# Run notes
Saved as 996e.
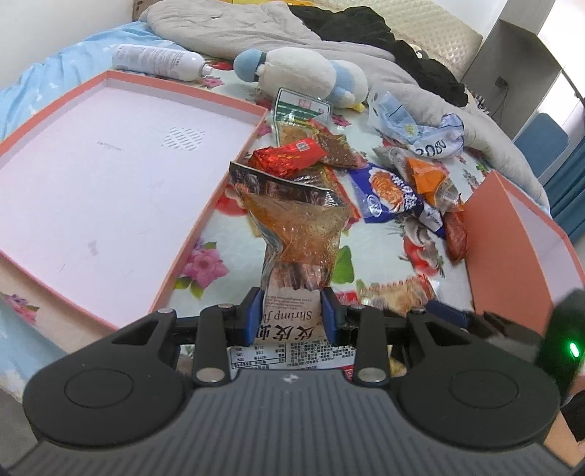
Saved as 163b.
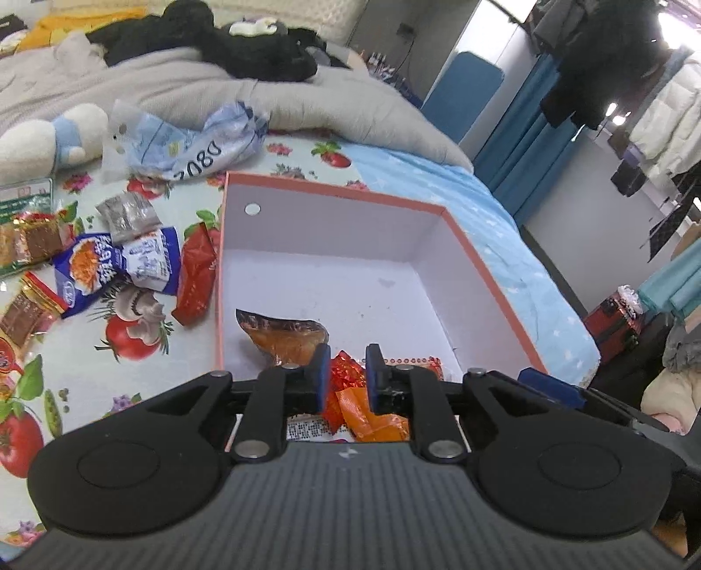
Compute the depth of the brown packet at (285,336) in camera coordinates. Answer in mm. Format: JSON {"estimate_mm": 297}
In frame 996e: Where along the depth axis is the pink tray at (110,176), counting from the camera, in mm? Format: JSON {"estimate_mm": 250}
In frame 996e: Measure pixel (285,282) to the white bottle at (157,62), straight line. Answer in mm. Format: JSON {"estimate_mm": 490}
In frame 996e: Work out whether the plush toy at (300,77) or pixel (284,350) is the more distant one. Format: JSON {"estimate": "plush toy at (300,77)"}
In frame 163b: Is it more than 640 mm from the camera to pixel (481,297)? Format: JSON {"estimate": false}
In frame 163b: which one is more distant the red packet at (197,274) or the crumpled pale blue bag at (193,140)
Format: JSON {"estimate": "crumpled pale blue bag"}
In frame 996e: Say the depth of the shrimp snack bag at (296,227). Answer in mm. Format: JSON {"estimate_mm": 159}
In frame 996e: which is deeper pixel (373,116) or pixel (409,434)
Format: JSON {"estimate": "pixel (373,116)"}
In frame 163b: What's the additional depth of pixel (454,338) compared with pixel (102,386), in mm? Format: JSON {"estimate_mm": 191}
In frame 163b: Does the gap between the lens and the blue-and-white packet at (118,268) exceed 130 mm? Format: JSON {"estimate": true}
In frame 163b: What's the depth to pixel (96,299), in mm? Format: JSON {"estimate_mm": 284}
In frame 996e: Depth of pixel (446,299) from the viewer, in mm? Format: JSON {"estimate_mm": 299}
